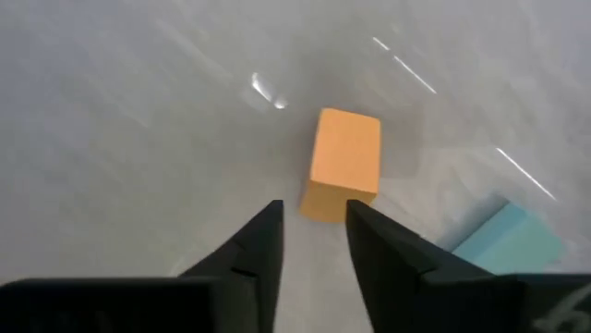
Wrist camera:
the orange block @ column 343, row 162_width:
3.0 centimetres
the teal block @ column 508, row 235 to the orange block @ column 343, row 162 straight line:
9.3 centimetres
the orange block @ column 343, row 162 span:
5.5 centimetres
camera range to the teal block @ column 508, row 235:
14.6 centimetres
